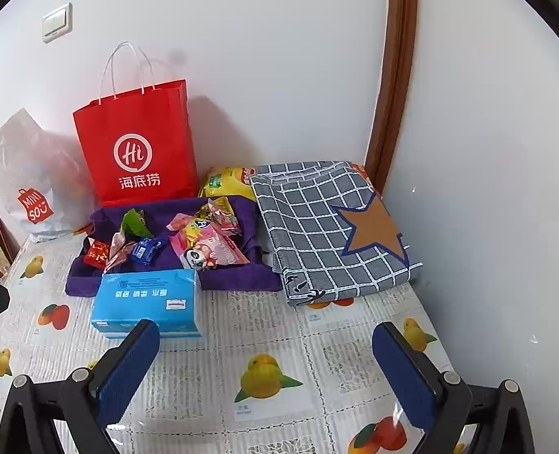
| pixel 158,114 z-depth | 37.8 cm |
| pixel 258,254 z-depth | 41.2 cm |
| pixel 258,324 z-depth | 33.7 cm |
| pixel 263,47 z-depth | 44.5 cm |
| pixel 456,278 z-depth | 41.3 cm |
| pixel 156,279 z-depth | 30.8 cm |
